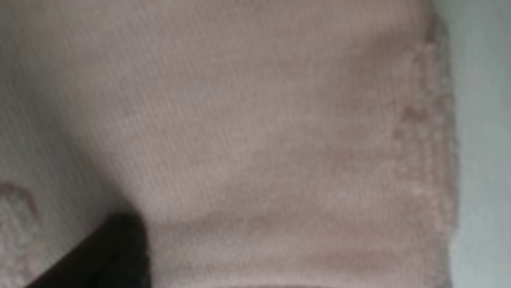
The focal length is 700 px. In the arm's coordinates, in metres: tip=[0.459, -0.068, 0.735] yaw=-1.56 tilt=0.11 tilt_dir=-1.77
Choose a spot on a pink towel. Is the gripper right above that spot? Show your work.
Pink towel: at (203, 39)
Where the gripper would land: (352, 231)
Error right in the picture ≈ -0.024 m
Error up in the picture ≈ 0.038 m
Picture right, in the arm's axes = (cos(yaw), sin(yaw)) = (cos(-1.56), sin(-1.56)) = (0.011, -1.000)
Picture up, in the arm's axes = (-sin(yaw), cos(yaw)) = (1.000, 0.011)
Move = error right * picture right + error up * picture up = -0.024 * (0.011, -1.000) + 0.038 * (1.000, 0.011) = (0.038, 0.024) m
New position = tip + move = (0.459, -0.068) + (0.038, 0.024) = (0.497, -0.044) m
Length of the move = sqrt(0.038^2 + 0.024^2) = 0.045 m
Lined up (within 0.02 m)? 0.045 >= 0.02, so no
